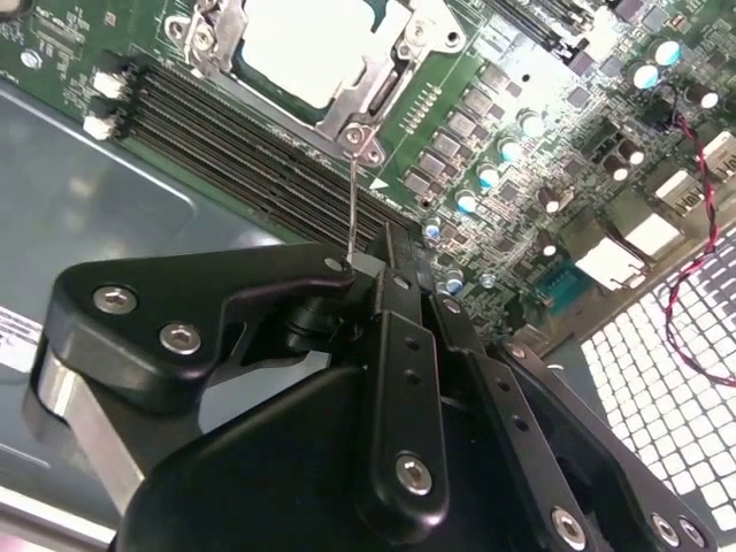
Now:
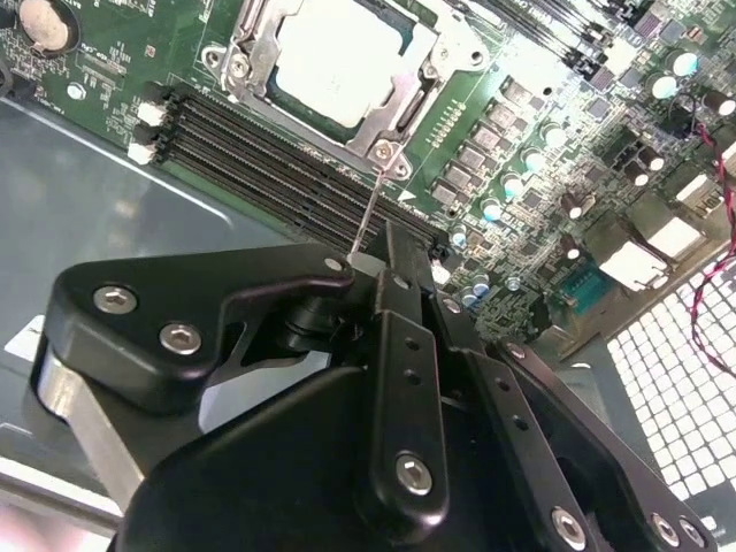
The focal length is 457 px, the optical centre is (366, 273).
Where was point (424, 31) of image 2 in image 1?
[398, 8]
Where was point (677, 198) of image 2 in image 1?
[657, 194]
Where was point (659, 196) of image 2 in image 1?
[639, 192]
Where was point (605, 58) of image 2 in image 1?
[586, 43]
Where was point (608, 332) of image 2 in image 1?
[583, 333]
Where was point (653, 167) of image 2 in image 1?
[633, 161]
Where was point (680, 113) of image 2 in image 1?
[661, 106]
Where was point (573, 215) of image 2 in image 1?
[550, 210]
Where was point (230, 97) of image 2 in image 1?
[194, 71]
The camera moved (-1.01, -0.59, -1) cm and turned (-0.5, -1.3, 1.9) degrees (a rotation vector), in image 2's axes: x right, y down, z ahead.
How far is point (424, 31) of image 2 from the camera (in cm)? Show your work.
Same point in image 1: (398, 8)
Lens distortion: small
Corrected for the turn = (398, 8) rotated by (0.5, 1.3, -1.9) degrees = (400, 1)
Shift in y = 1 − 31 = -30 px
Pixels from centre = 1 − 273 = -272 px
Depth = (focal length × move down − pixels from centre × move ahead) / shift = (457 × (-0.59) − (-272) × (-1)) / (-30) = (-269.63 − 272) / (-30) = -541.63 / (-30) = 18.1 cm
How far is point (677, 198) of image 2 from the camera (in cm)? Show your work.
Same point in image 1: (657, 194)
Lens distortion: small
Corrected for the turn = (657, 194) rotated by (0.5, 1.3, -1.9) degrees = (669, 179)
Shift in y = 179 − 198 = -19 px
Pixels from centre = 179 − 273 = -94 px
Depth = (focal length × move down − pixels from centre × move ahead) / shift = (457 × (-0.59) − (-94) × (-1)) / (-19) = (-269.63 − 94) / (-19) = -363.63 / (-19) = 19.1 cm
